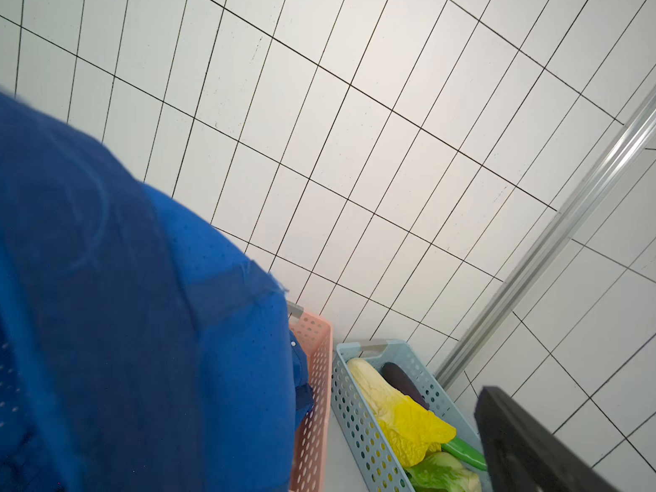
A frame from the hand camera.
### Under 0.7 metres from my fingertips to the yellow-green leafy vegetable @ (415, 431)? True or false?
True

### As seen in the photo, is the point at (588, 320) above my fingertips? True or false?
True.

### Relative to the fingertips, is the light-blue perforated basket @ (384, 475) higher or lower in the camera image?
The light-blue perforated basket @ (384, 475) is lower in the camera image.

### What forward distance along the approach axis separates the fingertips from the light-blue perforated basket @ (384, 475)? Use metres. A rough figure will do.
About 0.15 metres, forward only.

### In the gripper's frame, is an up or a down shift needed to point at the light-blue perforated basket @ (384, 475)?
You'd move down.

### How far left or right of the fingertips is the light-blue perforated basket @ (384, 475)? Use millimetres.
My estimate is 59 millimetres to the right.

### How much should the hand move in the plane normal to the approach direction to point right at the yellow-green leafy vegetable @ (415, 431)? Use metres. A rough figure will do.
The gripper should go 0.11 metres to the right and 0.33 metres down.

